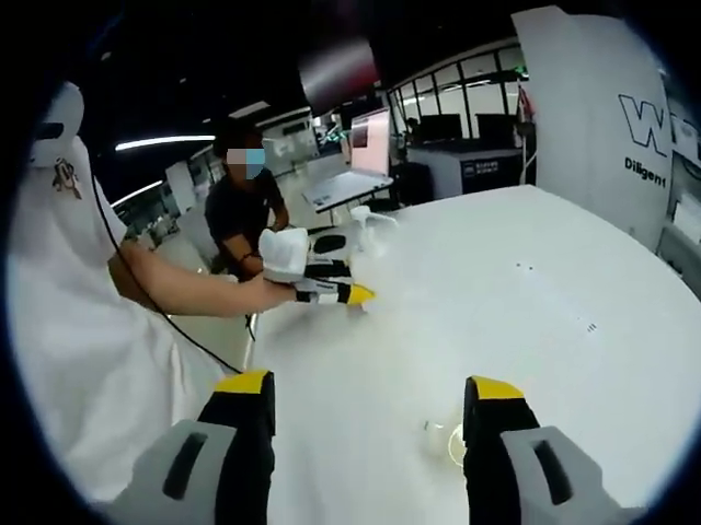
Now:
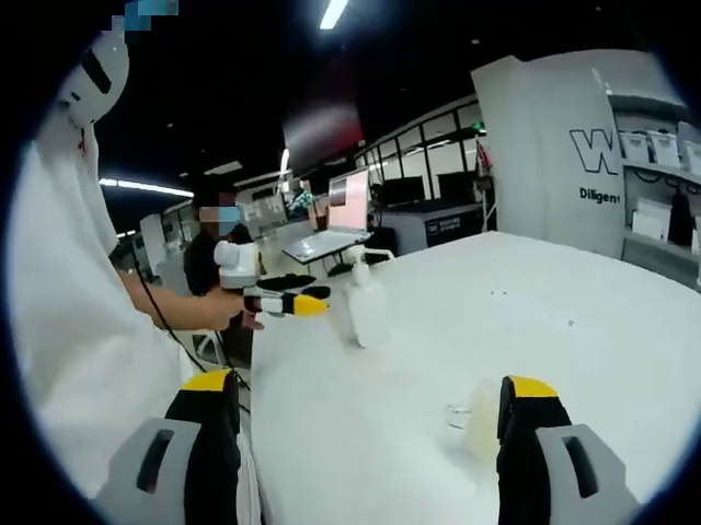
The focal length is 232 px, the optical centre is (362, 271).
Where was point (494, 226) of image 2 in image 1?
[533, 178]
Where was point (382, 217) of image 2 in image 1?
[416, 153]
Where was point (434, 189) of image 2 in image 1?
[472, 128]
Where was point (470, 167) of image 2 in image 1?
[511, 111]
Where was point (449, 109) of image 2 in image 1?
[490, 50]
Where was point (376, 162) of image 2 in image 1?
[411, 97]
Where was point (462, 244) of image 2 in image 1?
[492, 198]
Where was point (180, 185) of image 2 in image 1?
[203, 131]
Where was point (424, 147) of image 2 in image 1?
[462, 84]
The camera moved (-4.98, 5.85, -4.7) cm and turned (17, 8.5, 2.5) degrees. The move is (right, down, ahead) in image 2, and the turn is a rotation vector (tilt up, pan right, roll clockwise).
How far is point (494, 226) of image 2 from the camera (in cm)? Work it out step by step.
In image 1: (533, 178)
Lens distortion: too large to triangulate
Depth by eye ≈ 261.3 cm
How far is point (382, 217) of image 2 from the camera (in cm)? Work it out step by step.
In image 1: (416, 153)
Lens distortion: too large to triangulate
Depth by eye ≈ 305.4 cm
